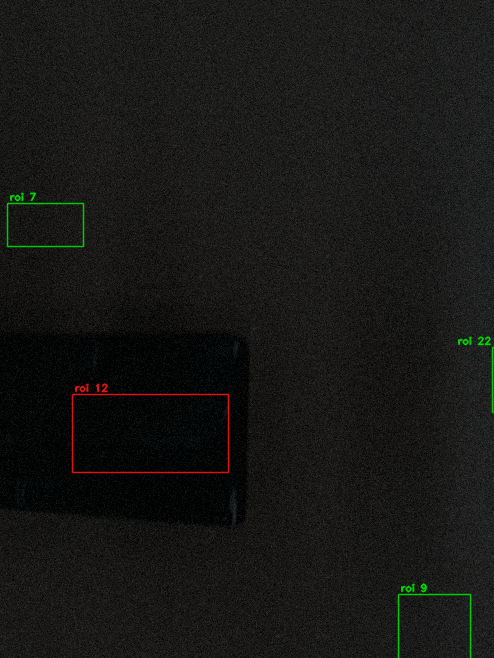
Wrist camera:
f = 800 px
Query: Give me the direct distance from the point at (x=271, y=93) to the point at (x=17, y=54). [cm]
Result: 11.3 cm.
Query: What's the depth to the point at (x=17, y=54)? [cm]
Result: 33.8 cm.
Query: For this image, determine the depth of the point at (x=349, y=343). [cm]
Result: 28.4 cm.
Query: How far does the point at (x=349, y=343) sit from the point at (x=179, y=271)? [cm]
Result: 7.2 cm.
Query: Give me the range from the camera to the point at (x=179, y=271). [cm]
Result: 30.8 cm.
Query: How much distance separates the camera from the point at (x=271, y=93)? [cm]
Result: 30.2 cm.
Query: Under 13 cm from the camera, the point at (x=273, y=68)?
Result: Nope.
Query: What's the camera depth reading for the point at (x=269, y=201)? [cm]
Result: 29.9 cm.
